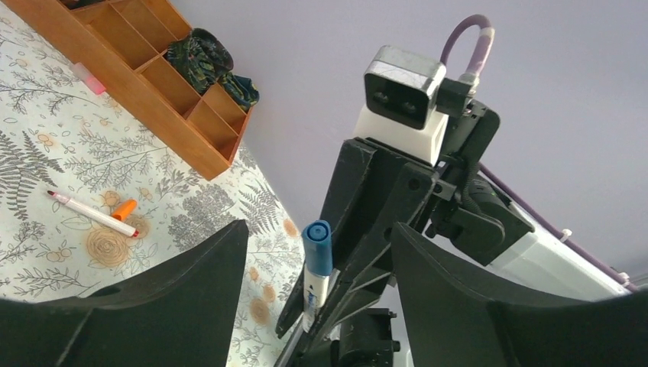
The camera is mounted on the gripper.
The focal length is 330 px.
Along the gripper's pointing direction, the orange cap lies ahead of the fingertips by 0.114 m.
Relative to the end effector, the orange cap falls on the left.
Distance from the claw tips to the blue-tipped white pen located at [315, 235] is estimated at 0.012 m.
